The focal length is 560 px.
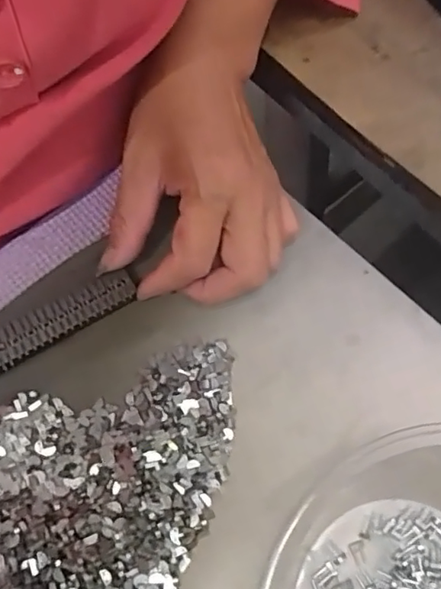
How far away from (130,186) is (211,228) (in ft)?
0.158

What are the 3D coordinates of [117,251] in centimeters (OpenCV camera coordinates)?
(-4.9, -2.0, 28.2)

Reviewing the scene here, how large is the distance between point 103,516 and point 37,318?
10.0 cm

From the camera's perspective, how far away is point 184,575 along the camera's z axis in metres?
0.238

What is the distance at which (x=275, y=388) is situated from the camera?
0.895ft

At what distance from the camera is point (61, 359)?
27.9 cm

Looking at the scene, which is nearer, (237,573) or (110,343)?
(237,573)

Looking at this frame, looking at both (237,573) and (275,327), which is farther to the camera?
(275,327)

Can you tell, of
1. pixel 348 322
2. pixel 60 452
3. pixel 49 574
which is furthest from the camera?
pixel 348 322

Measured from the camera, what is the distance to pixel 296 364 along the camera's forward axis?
277 millimetres

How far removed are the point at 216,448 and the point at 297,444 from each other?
0.039m

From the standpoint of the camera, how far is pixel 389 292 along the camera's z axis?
0.298 m

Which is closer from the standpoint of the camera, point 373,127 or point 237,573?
point 237,573

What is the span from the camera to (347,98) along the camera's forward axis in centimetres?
31.1

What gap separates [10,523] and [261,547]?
10.8cm

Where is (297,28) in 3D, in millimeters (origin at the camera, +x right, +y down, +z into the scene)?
(47, -153, 328)

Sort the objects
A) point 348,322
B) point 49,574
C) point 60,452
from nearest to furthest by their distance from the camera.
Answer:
point 49,574
point 60,452
point 348,322

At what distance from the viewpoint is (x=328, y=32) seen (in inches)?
12.88

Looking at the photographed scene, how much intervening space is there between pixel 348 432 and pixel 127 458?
10.4 cm

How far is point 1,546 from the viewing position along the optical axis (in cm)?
23.9

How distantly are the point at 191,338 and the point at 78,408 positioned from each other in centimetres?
6.2

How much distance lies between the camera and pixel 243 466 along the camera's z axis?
0.846 ft

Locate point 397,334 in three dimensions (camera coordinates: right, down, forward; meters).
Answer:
(0.093, 0.022, 0.282)
